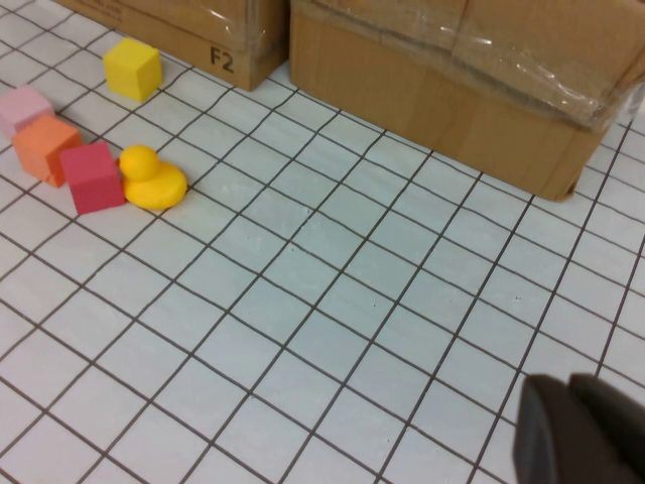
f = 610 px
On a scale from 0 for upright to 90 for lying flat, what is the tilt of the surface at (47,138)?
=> 87°
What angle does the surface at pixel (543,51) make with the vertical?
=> 4°
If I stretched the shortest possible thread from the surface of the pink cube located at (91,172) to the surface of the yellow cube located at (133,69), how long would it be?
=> 8.9 centimeters
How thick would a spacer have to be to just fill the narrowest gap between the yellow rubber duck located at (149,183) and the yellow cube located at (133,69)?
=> 9.6 centimeters
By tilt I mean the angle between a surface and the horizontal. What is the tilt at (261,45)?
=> 90°
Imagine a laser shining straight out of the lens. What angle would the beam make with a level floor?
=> 51°
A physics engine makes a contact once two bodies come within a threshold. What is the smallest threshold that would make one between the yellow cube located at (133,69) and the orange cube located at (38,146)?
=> 8.1 centimeters
